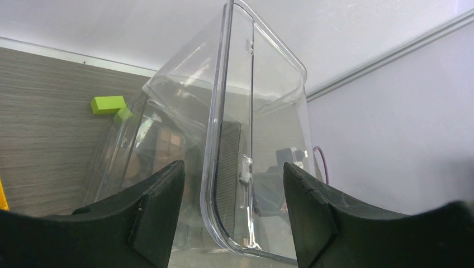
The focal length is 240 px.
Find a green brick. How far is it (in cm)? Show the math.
Position in the image: (105, 105)
Endpoints: (108, 96), (108, 114)
Span in the image = 114 - 96 = 18 px
Actual span ~ 3.2 cm
Depth = focal length * actual span / span in the image = 240 * 3.2 / 18 = 42.7 cm
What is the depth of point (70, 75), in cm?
41.6
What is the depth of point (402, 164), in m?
0.837
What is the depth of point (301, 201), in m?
0.105
